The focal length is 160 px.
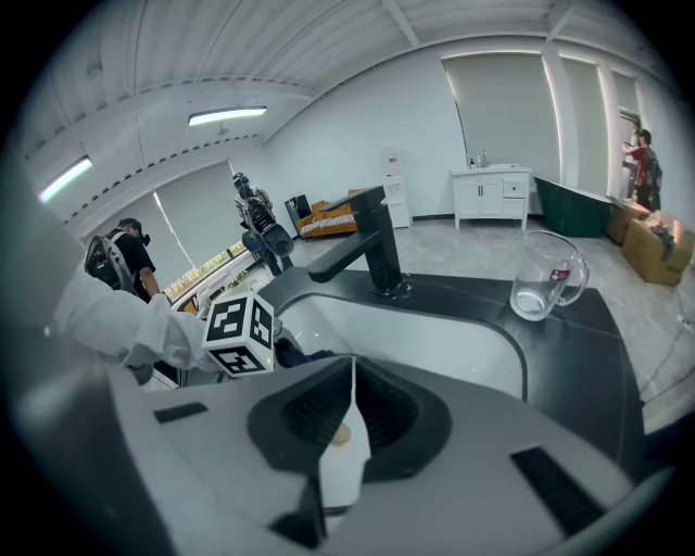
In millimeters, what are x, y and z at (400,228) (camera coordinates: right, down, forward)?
(790, -825, 2676)

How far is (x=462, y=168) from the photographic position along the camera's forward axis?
1.897m

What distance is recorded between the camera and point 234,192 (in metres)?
3.008

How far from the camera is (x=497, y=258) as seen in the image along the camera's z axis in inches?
52.40

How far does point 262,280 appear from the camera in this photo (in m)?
1.270

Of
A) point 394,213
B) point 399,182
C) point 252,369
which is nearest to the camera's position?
point 252,369

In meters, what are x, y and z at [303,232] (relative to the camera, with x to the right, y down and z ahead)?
(-1.106, -0.966, 3.437)

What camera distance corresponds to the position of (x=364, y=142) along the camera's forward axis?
2325 mm

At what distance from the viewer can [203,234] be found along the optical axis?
268.5 centimetres

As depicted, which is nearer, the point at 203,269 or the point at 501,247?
the point at 501,247

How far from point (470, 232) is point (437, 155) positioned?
1.273 meters

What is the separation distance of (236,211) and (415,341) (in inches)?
170.24

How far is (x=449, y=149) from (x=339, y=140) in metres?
1.877

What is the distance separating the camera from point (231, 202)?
9.907 ft

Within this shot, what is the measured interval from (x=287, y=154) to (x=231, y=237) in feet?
7.453

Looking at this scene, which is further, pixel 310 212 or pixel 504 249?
pixel 310 212

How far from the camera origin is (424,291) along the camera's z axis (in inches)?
10.98
